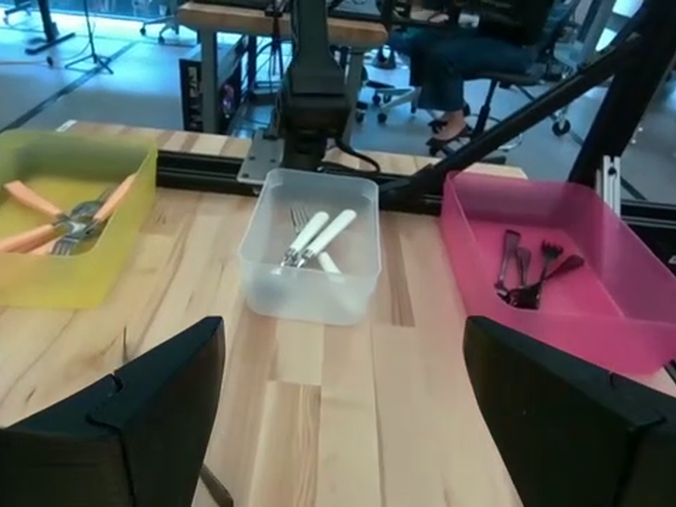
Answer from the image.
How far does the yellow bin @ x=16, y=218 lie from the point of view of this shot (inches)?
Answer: Depth: 19 in.
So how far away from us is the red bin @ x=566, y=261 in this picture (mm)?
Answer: It's 553 mm away.
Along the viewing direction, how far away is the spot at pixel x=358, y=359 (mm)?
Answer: It's 400 mm away.
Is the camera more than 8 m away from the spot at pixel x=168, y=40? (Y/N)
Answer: N
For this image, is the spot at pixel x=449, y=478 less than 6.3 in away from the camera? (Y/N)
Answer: N
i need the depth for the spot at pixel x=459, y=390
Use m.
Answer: Its depth is about 0.39 m.
